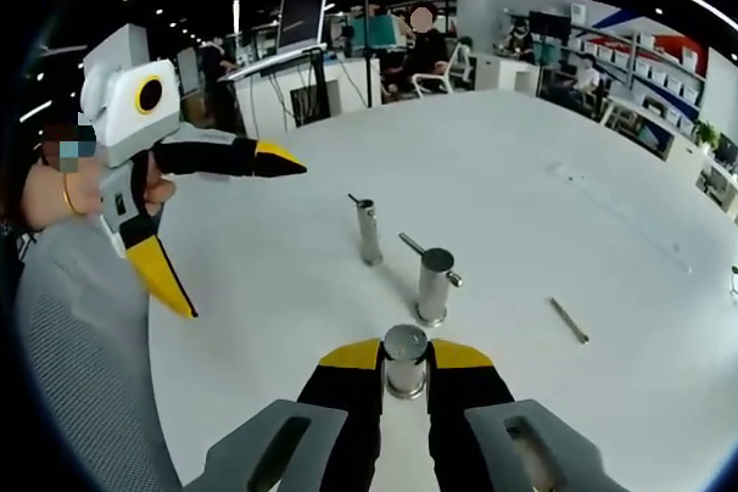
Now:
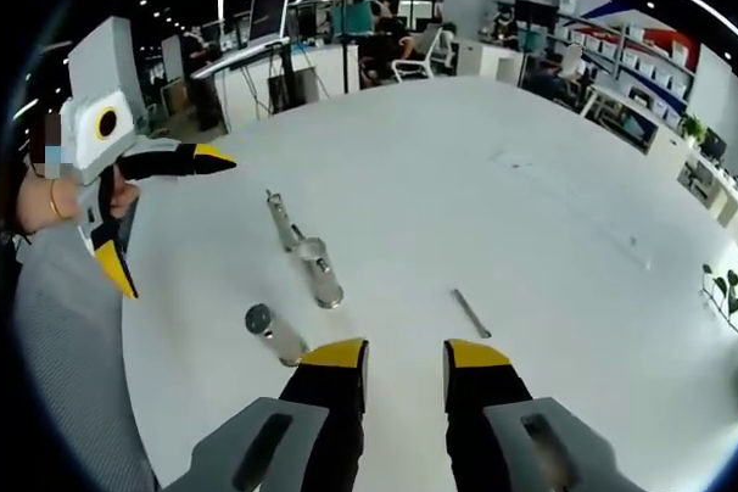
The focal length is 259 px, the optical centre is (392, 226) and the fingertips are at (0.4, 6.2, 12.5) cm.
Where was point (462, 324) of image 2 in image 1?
[559, 330]
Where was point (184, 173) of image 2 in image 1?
[239, 173]
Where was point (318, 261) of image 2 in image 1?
[447, 274]
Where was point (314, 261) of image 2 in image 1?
[441, 274]
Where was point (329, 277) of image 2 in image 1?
[446, 289]
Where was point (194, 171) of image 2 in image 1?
[252, 171]
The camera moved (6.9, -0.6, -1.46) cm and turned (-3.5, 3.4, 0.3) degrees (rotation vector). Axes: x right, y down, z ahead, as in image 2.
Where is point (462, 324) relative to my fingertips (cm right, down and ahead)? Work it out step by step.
Match in image 1: (559, 330)
Lens distortion: too large to triangulate
Depth by eye ≈ 19.5 cm
Right of the camera ≈ 5.7 cm
Down from the camera ≈ 8.0 cm
From the fingertips = (right, down, depth) - fingertips = (5.7, 8.0, 19.5) - (0.4, 6.2, 12.5) = (5.3, 1.8, 7.0) cm
Between the fingers? no
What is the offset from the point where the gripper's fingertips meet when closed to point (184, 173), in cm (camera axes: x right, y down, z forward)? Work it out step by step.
Match in image 1: (239, 173)
Lens distortion: too large to triangulate
Depth by eye ≈ 19.2 cm
Right of the camera ≈ -20.7 cm
Down from the camera ≈ -5.3 cm
From the fingertips = (right, down, depth) - fingertips = (-20.7, -5.3, 19.2) - (0.4, 6.2, 12.5) = (-21.1, -11.5, 6.7) cm
Between the fingers? no
